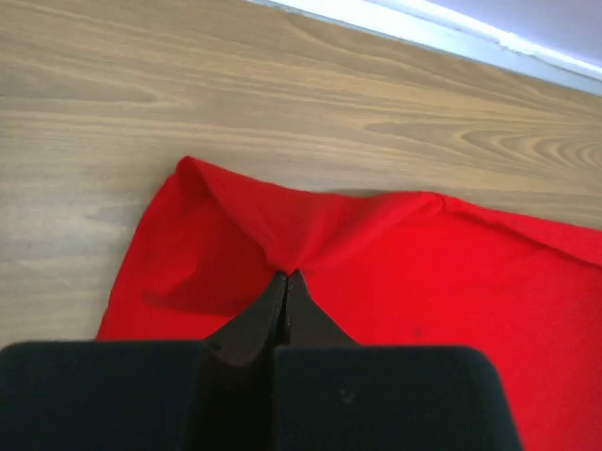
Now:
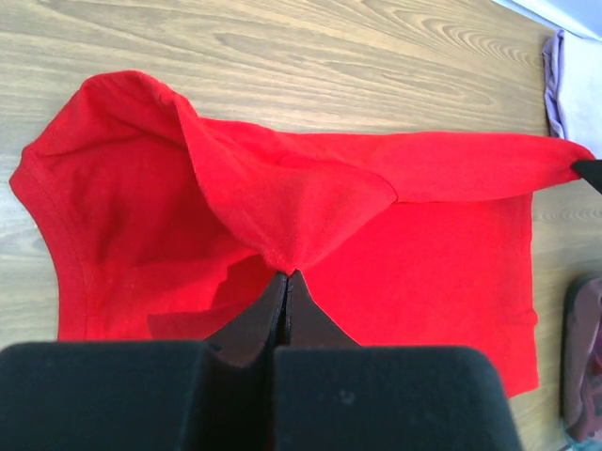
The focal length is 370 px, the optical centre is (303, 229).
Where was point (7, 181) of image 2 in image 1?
hidden
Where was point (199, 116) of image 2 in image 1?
hidden
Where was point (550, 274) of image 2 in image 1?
out of view
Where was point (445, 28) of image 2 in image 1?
[560, 149]
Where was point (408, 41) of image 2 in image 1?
[515, 174]
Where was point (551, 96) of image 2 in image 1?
out of view
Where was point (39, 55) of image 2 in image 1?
[85, 278]
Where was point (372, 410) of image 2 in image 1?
on the gripper
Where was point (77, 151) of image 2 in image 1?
hidden
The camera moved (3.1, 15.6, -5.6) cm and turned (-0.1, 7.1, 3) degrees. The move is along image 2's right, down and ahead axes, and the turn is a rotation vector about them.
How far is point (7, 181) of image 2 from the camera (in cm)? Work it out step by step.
Match in image 1: hidden, so can't triangulate
Estimated depth ≈ 24.6 cm
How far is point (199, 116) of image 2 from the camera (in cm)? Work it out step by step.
Match in image 1: hidden, so can't triangulate
Estimated depth ≈ 30.8 cm
